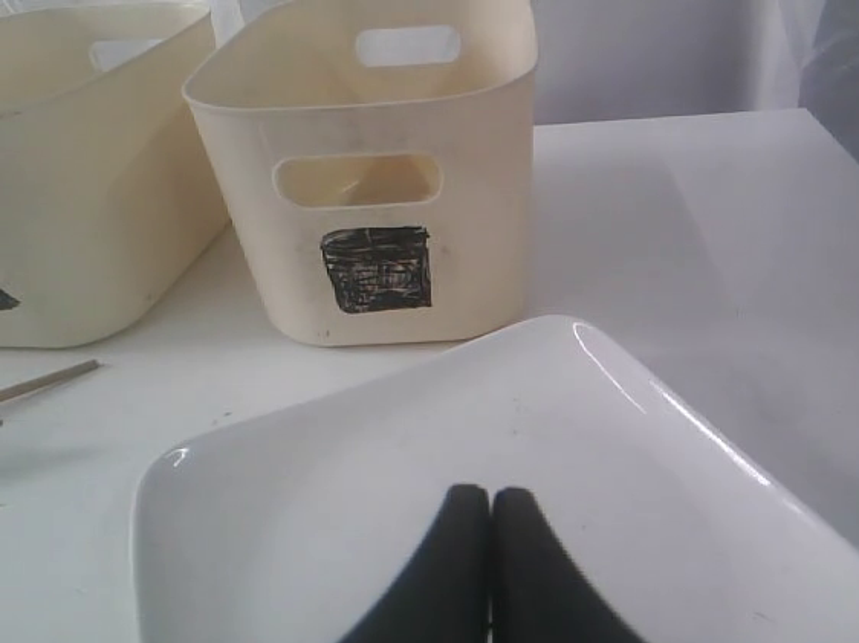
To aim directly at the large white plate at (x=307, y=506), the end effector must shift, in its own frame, down.
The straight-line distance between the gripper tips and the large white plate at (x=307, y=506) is 228 mm.
